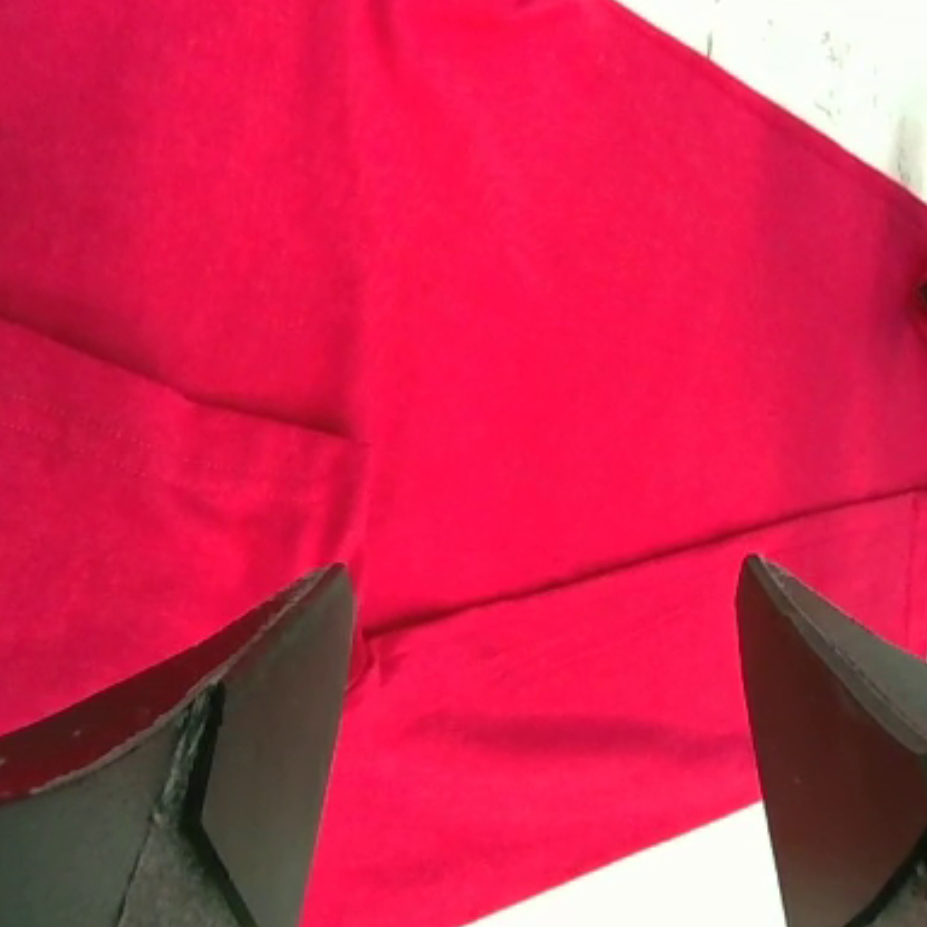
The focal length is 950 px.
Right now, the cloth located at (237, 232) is 15 centimeters from the gripper tips.
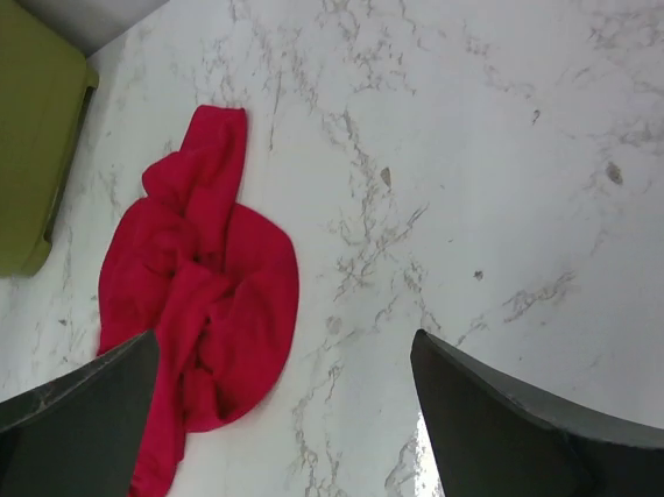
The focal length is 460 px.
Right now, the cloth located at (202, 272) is 21 centimeters from the gripper tips.
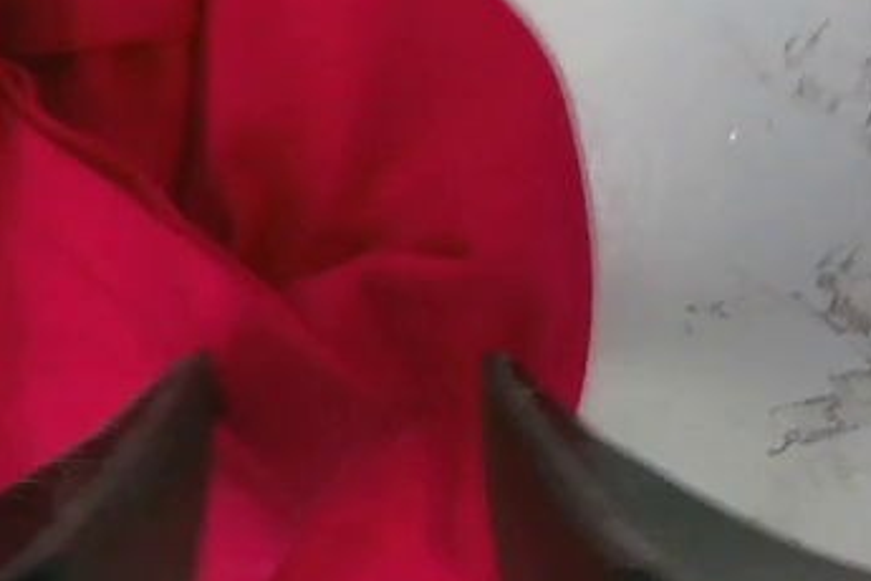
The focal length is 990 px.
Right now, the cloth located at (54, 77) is 8 centimeters from the gripper tips.
